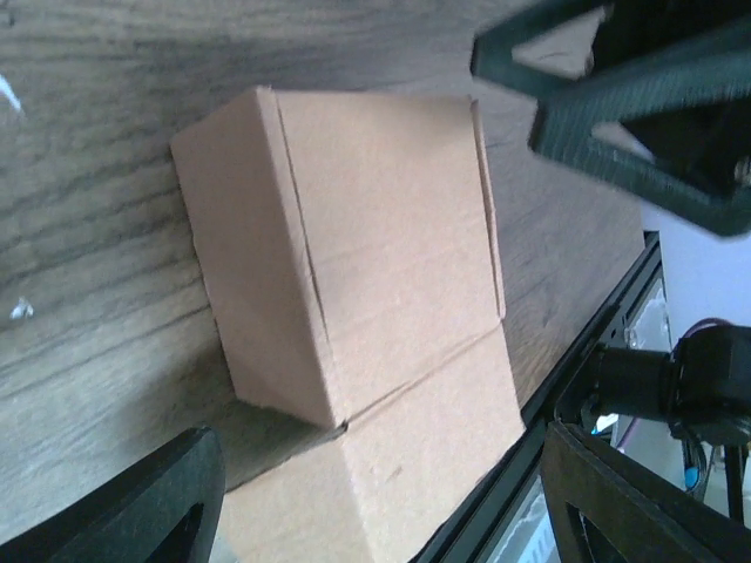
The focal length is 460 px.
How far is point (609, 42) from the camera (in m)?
0.175
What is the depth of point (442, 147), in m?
0.175
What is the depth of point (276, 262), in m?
0.136
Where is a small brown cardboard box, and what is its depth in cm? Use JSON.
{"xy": [343, 216], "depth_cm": 14.1}
